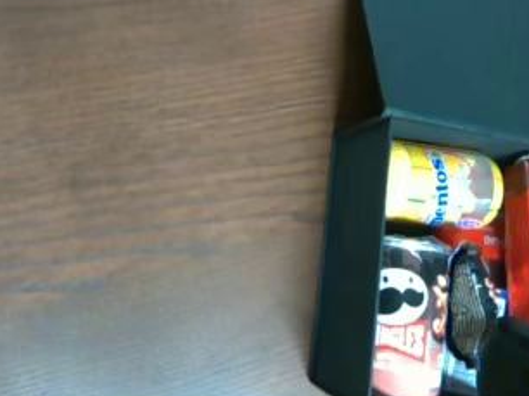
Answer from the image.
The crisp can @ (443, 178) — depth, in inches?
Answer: ~14.4 in
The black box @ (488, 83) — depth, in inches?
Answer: ~15.4 in
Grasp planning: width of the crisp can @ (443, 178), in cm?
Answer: ~5.0 cm
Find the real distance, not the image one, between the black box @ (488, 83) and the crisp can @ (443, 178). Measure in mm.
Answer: ~81 mm
